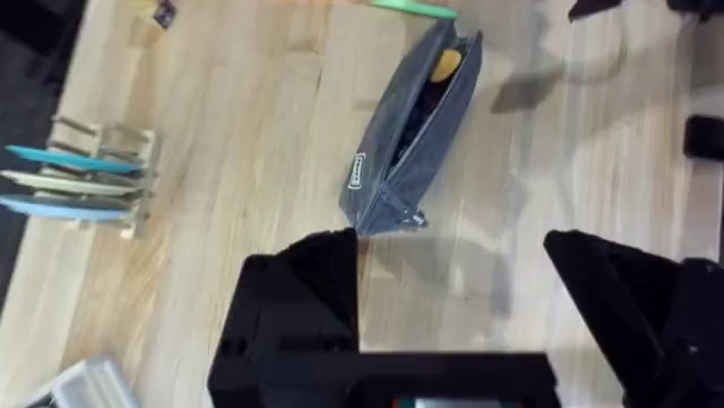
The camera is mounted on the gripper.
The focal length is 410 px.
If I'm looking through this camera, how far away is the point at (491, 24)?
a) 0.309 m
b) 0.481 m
b) 0.481 m
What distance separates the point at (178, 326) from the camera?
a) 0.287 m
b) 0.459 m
b) 0.459 m
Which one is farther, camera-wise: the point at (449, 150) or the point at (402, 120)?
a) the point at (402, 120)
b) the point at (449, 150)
b) the point at (449, 150)
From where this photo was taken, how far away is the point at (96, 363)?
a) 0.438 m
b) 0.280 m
a) 0.438 m
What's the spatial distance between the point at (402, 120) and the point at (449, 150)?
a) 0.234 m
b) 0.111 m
b) 0.111 m
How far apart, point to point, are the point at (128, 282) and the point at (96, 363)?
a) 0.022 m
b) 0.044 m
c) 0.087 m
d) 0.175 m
c) 0.087 m
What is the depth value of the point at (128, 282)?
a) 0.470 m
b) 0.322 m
a) 0.470 m
